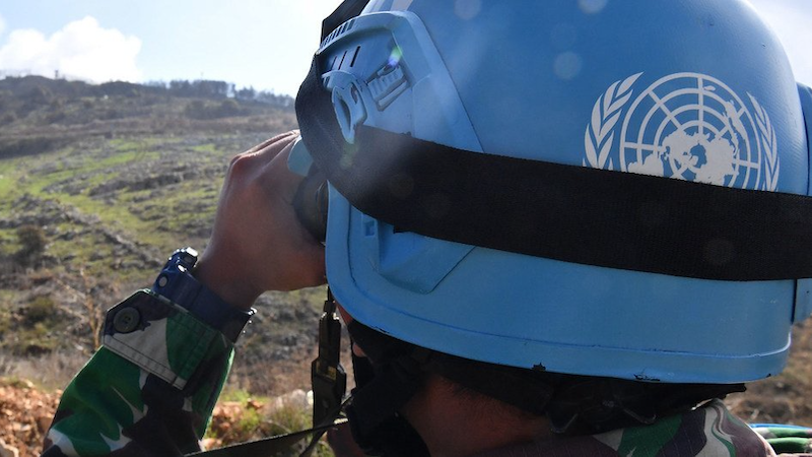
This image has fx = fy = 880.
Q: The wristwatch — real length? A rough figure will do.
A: 3 inches
